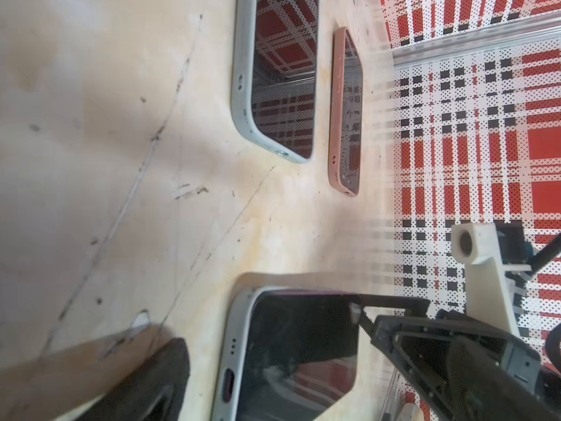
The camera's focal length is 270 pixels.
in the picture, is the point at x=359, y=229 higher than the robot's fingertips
Yes.
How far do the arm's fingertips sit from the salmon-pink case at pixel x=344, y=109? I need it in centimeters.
Approximately 20.8 cm.
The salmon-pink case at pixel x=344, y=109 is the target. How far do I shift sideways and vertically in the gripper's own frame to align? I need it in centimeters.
2.9 cm to the right / 4.6 cm up.
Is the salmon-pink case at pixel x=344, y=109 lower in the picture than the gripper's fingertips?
No.
